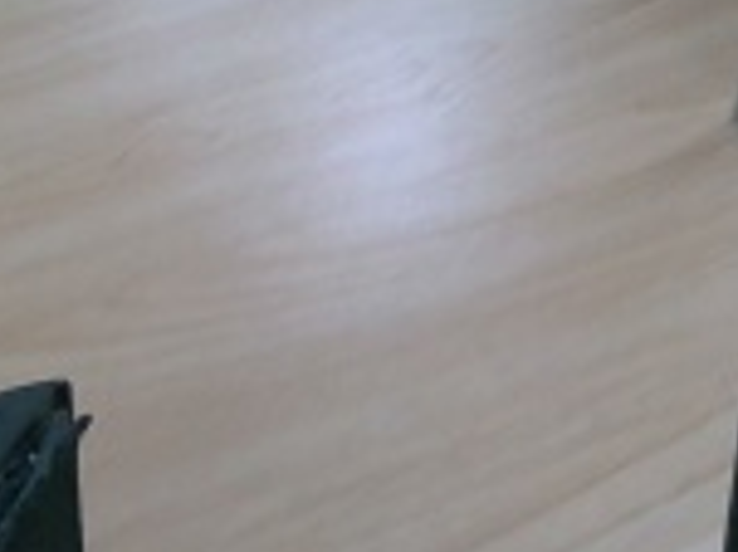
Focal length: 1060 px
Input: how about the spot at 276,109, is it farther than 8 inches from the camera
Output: Yes.
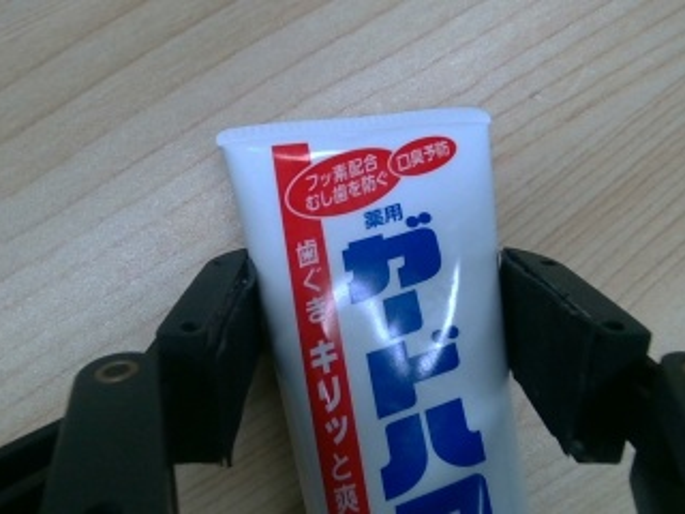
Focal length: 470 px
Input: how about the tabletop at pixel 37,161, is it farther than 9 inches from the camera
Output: No.
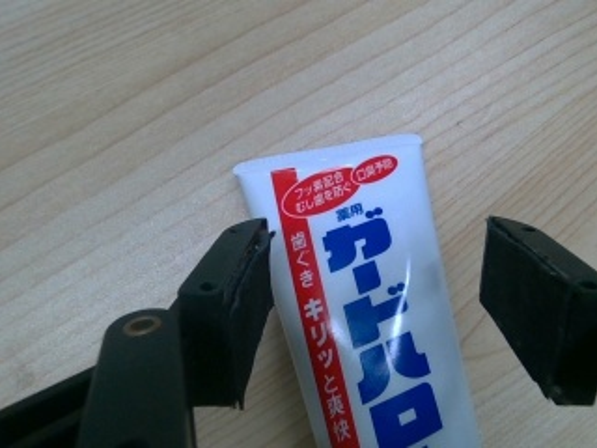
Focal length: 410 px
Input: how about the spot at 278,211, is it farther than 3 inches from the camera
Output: Yes.
